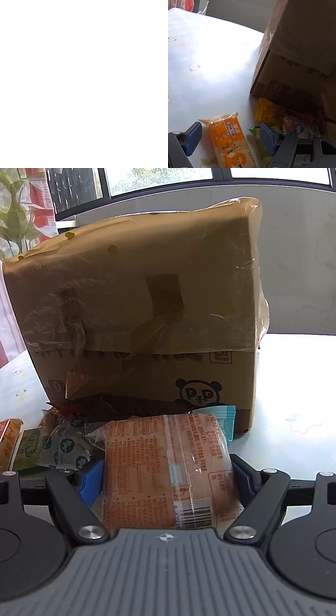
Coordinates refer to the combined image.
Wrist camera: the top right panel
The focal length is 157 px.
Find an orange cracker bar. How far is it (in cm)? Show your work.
Location: (228, 141)
Edges: (214, 148), (245, 137)
Size in pixels = √((245 - 214)² + (148 - 137)²) = 33 px
Physical size ≈ 4.0 cm
Depth = focal length × physical size / size in pixels = 157 × 4.0 / 33 = 19.0 cm
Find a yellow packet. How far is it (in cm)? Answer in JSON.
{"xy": [266, 110], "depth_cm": 24.2}
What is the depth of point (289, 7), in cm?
15.3
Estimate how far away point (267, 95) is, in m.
0.26
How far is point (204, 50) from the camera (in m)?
0.33
